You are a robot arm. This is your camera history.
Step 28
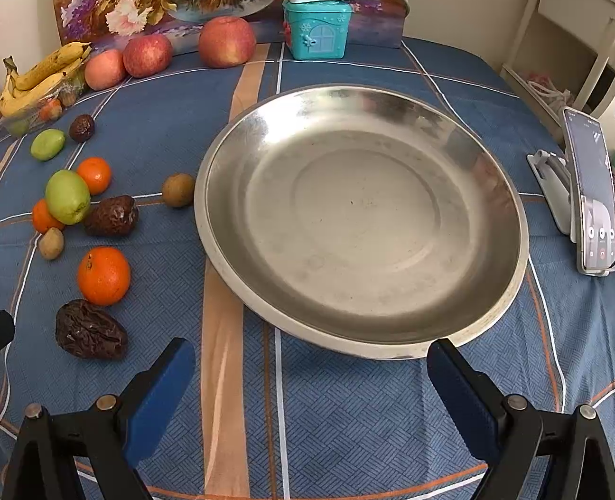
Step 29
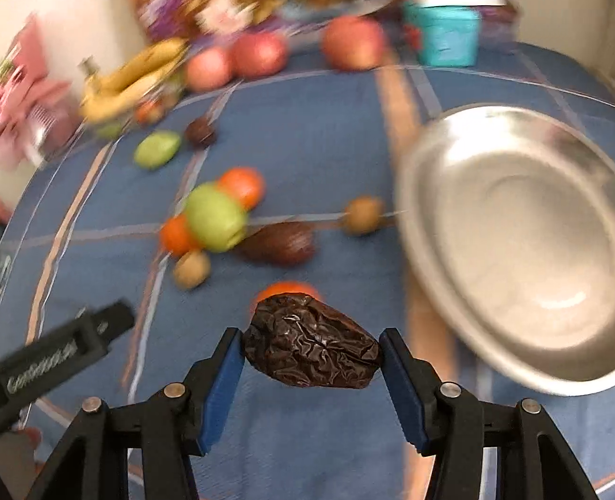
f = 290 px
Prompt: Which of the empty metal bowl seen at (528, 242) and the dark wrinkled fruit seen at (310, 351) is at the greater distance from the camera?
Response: The empty metal bowl.

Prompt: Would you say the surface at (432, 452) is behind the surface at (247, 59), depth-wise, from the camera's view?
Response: No.

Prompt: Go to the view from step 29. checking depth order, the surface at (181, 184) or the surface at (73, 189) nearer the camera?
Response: The surface at (181, 184).

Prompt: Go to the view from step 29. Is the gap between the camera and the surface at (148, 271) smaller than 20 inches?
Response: Yes.

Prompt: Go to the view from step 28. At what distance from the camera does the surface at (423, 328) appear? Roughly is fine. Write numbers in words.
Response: Six inches.

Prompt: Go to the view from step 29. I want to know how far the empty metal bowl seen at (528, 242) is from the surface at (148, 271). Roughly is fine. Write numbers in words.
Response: Twelve inches.

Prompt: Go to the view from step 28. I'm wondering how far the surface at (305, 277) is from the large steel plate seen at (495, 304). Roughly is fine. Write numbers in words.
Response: Four inches.

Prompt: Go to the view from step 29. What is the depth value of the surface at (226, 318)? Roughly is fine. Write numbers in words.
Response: Seven inches.

